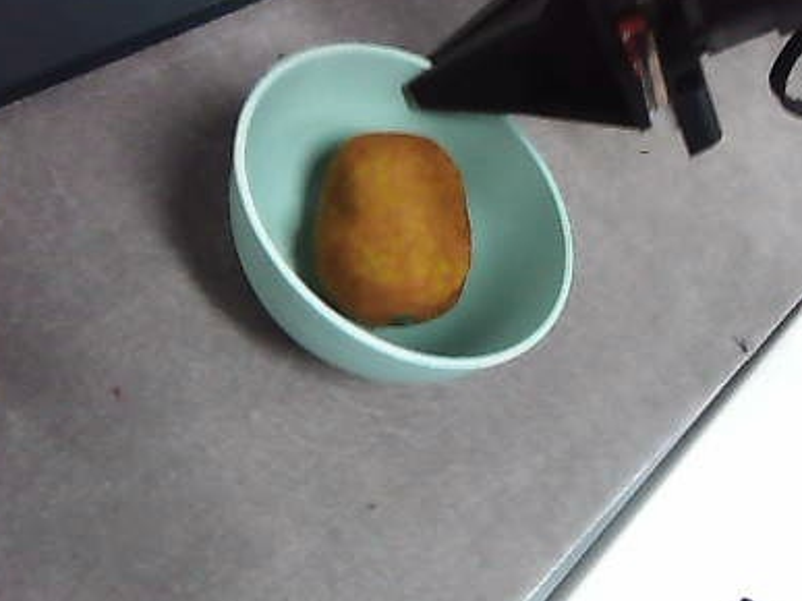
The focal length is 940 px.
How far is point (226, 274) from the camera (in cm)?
33.7
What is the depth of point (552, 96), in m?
0.32
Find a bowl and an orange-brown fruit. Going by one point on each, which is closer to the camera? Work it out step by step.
Bowl: at (512, 258), depth ≈ 35.2 cm
Orange-brown fruit: at (392, 224), depth ≈ 31.7 cm
Comparison: 31.7 < 35.2
Closer to the camera: orange-brown fruit
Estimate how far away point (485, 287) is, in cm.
35.6
